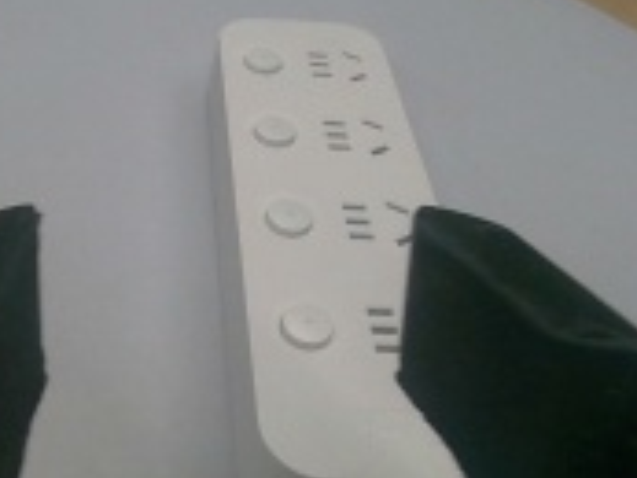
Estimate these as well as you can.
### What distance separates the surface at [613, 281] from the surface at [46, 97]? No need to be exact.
Roughly 9 in

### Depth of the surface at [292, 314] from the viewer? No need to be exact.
Roughly 9 in

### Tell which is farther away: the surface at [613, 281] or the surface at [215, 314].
The surface at [613, 281]

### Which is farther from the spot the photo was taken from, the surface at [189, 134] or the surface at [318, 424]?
The surface at [189, 134]

